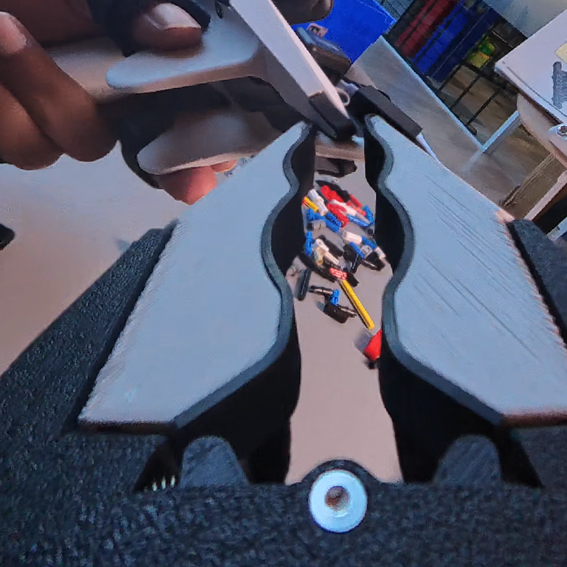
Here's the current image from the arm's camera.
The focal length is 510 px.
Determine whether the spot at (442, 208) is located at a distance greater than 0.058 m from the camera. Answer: yes
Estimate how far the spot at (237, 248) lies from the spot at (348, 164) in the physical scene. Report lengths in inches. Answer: That's roughly 2.7 in.
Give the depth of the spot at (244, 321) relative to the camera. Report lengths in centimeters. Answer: Maybe 8.0 cm.
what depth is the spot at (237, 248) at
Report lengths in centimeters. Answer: It's about 9.2 cm away.
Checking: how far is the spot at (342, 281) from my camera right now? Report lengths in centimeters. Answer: Depth: 36.9 cm.
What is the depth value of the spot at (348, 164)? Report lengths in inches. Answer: Its depth is about 5.8 in.
